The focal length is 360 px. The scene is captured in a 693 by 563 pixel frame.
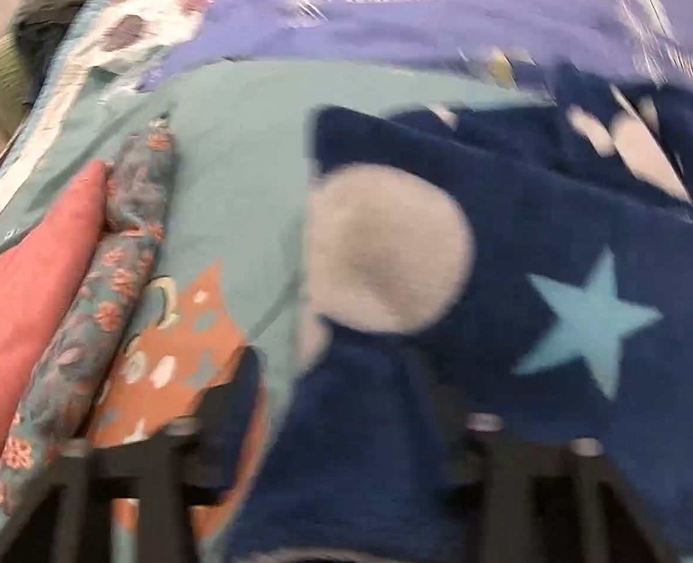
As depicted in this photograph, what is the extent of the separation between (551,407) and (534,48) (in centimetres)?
48.5

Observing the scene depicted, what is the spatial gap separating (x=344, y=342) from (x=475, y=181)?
0.233 ft

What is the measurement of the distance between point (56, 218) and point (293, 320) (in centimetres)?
24.4

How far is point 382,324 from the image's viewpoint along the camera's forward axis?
0.11 metres

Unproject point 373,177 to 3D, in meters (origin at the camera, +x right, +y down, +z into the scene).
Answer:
(0.009, -0.035, 0.118)

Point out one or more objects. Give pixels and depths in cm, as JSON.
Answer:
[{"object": "teal printed cover", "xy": [237, 140], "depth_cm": 24.8}]

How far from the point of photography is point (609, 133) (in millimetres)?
134

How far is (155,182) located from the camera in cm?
23.1

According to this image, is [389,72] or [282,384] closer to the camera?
[282,384]

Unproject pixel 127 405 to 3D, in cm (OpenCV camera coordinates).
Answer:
(-10.2, 5.9, 14.2)

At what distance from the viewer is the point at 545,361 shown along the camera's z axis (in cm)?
9.6

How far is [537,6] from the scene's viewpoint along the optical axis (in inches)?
15.33

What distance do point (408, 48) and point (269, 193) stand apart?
1.094 ft

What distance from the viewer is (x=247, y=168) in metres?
0.22

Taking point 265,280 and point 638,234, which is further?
point 265,280

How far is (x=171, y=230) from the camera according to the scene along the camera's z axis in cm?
22.3

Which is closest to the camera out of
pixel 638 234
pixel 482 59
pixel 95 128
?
pixel 638 234

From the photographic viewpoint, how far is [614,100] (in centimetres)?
14.4
